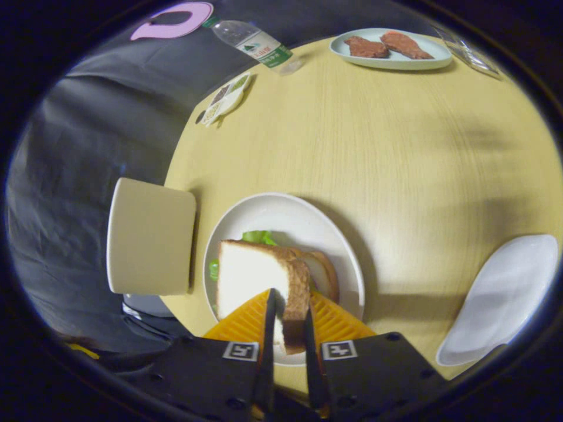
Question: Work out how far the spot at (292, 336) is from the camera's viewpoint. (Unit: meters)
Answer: The camera is 0.093 meters from the spot at (292, 336).

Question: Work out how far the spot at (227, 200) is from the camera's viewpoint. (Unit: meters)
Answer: The camera is 0.293 meters from the spot at (227, 200).

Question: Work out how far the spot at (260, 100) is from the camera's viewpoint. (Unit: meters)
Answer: The camera is 0.310 meters from the spot at (260, 100).

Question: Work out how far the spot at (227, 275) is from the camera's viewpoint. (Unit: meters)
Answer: The camera is 0.169 meters from the spot at (227, 275).

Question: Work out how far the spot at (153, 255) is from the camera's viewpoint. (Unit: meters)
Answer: The camera is 0.269 meters from the spot at (153, 255).

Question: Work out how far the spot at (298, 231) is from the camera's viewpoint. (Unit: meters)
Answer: The camera is 0.185 meters from the spot at (298, 231).

